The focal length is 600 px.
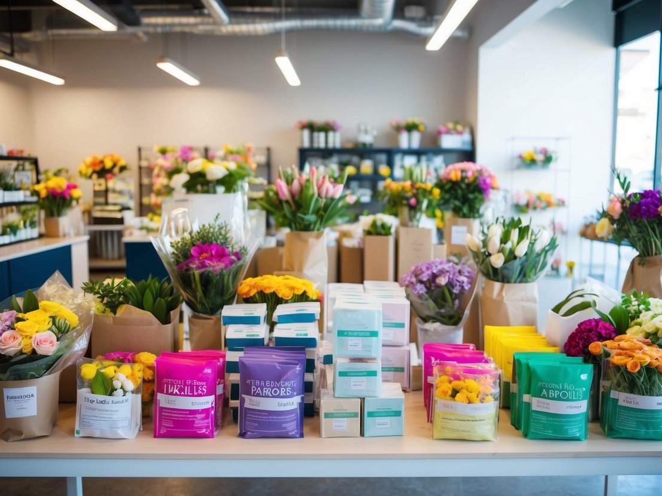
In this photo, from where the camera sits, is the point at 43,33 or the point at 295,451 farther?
the point at 43,33

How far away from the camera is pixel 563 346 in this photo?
1975 millimetres

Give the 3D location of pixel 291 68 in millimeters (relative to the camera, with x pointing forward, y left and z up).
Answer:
(6627, 431, 1975)

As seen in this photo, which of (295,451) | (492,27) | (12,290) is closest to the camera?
(295,451)

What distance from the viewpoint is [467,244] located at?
8.03 feet

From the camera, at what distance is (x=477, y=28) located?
7.76 m

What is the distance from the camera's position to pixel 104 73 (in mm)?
8998

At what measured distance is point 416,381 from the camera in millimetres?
2145

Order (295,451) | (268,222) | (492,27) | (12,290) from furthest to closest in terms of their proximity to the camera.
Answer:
(268,222), (492,27), (12,290), (295,451)

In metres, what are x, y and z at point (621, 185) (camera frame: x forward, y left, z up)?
(2.53, -1.23, 0.27)

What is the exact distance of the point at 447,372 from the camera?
5.48 feet

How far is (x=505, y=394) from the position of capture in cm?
194

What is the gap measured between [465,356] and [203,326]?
0.92 m

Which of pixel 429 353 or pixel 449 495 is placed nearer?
pixel 429 353

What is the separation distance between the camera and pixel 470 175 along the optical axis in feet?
12.2

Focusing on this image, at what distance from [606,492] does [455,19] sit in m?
3.15

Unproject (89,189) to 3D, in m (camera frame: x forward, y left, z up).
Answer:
(8.62, 3.43, 0.83)

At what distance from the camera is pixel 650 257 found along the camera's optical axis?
250 cm

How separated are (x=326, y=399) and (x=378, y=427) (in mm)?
172

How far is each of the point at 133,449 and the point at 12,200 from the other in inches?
218

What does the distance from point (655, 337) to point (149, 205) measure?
829cm

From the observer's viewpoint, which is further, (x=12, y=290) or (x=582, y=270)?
(x=582, y=270)

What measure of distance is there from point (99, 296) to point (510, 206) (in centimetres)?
626
